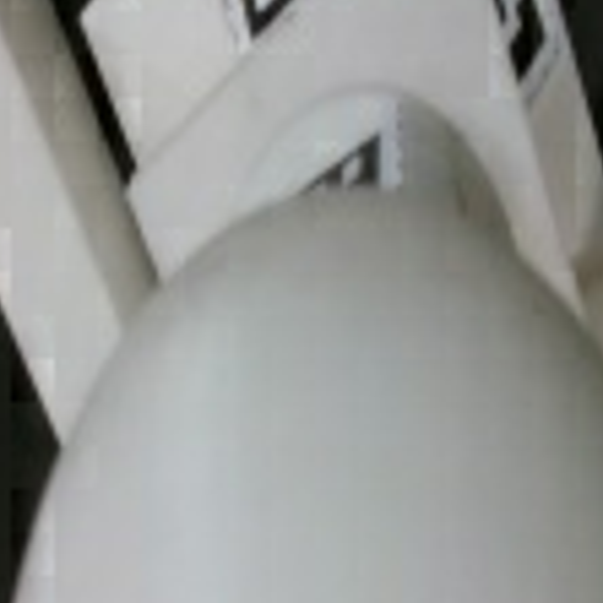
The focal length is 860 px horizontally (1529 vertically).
The distance between the lens and the spot at (x=529, y=399) is 2.5 inches.
In camera coordinates, the spot at (x=100, y=181) has a depth of 7.0 inches.
The camera sees the spot at (x=480, y=312) at a depth of 2.6 inches.
Comparing the spot at (x=448, y=415) with the spot at (x=578, y=241), the object at greater depth is the spot at (x=578, y=241).
The spot at (x=127, y=518) and the spot at (x=154, y=404) sit about 0.2 inches from each other.
